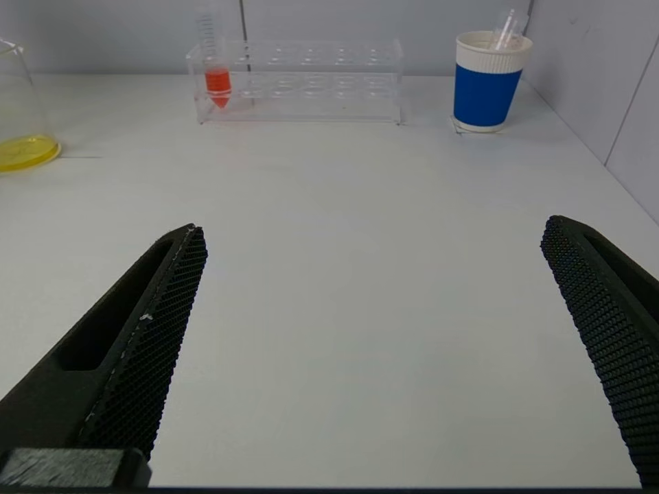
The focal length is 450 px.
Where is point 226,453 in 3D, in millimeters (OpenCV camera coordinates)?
(-50, 101, 217)

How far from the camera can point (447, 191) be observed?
0.40 metres

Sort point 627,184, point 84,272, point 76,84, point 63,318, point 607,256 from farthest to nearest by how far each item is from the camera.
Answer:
1. point 76,84
2. point 627,184
3. point 84,272
4. point 63,318
5. point 607,256

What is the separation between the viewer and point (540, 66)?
1.923 ft

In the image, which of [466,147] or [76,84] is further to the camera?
[76,84]

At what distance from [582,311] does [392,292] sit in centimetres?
20.3

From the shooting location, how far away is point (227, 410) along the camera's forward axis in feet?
0.77

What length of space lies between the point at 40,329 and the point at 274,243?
0.16 m

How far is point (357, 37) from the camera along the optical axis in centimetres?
64.0

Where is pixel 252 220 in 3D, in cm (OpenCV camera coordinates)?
(-6.3, -2.2, 37.0)

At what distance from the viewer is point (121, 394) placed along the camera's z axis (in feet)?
0.25

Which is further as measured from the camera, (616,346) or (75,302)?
(75,302)

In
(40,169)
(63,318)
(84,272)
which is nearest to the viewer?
(63,318)

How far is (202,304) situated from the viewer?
29.6 cm

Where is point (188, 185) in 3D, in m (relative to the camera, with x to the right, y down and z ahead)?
(-0.130, -0.057, 0.415)

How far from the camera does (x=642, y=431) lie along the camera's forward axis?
0.08m

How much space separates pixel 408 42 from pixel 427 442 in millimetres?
580

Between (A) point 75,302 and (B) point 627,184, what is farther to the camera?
(B) point 627,184

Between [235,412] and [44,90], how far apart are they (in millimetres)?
594

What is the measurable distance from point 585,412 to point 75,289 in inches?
12.75

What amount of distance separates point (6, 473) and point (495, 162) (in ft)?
1.49

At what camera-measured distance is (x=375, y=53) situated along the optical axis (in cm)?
65.1

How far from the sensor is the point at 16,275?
0.32 m
